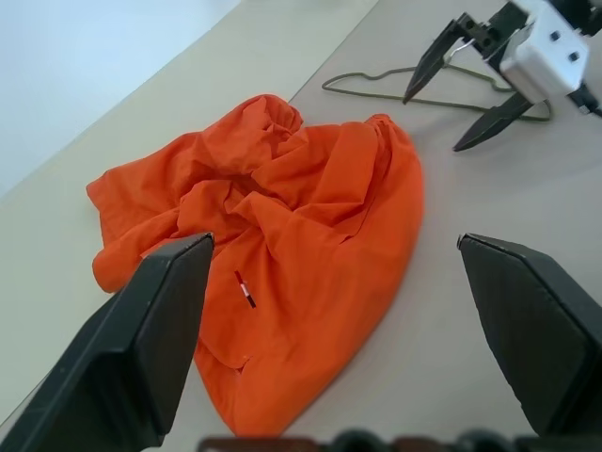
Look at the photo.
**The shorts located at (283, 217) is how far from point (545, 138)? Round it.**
About 0.25 m

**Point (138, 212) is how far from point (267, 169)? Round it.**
About 0.16 m

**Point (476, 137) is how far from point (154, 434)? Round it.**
About 0.35 m

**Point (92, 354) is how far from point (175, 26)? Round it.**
About 0.86 m

